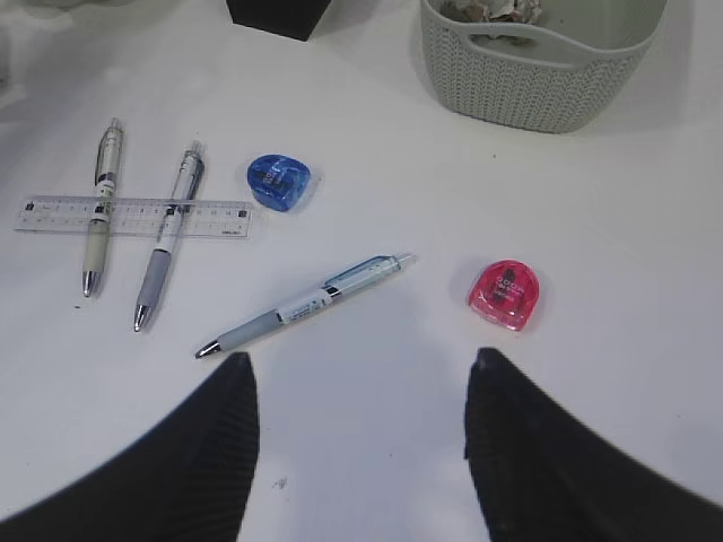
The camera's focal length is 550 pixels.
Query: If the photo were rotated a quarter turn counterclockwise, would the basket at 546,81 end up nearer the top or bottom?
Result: top
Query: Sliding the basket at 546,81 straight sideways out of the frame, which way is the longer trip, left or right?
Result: left
